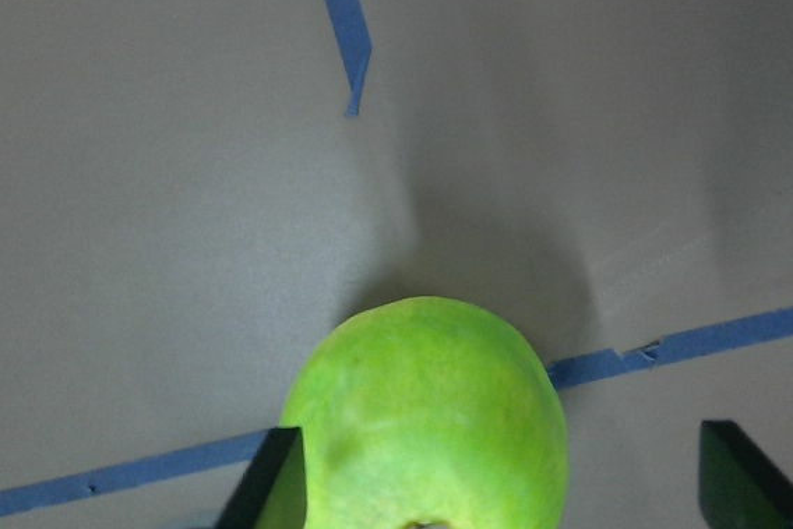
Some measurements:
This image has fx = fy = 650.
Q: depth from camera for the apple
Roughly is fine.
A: About 15 cm
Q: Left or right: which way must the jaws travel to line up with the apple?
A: Left
